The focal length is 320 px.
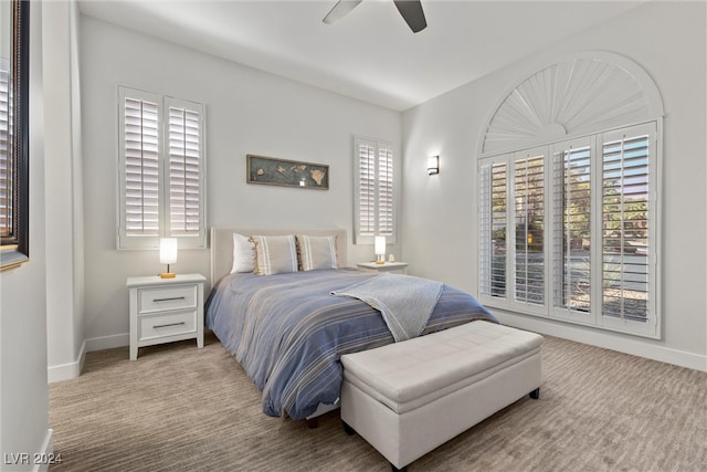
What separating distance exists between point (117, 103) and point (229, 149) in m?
1.08

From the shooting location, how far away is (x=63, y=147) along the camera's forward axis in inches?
95.0

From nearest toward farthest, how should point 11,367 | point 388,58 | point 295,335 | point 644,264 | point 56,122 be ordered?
1. point 11,367
2. point 295,335
3. point 56,122
4. point 644,264
5. point 388,58

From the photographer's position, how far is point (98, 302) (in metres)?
3.01

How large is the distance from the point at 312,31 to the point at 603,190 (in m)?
3.24

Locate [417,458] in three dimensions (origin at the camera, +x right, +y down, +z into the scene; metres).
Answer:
(0.29, 1.02, 1.46)

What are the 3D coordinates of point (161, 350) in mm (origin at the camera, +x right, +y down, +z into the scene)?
(-1807, 1083, 2994)

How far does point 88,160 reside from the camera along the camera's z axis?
116 inches

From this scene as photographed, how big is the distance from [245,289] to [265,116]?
7.59ft

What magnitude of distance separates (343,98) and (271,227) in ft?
7.17

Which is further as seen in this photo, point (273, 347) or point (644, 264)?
point (644, 264)

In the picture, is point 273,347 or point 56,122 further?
point 56,122

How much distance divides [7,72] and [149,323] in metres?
2.26

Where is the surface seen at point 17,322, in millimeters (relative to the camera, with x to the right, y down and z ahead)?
(-1230, 315, 1161)

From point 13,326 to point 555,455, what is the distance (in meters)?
2.39

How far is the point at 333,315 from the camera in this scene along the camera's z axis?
1.86m

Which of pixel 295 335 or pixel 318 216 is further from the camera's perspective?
pixel 318 216

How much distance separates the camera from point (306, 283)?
105 inches

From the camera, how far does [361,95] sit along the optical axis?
4660mm

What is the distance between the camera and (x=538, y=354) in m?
2.11

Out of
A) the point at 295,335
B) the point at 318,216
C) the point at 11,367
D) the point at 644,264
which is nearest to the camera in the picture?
the point at 11,367

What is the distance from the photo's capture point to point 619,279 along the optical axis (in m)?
2.96

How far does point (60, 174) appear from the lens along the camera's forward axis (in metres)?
2.41
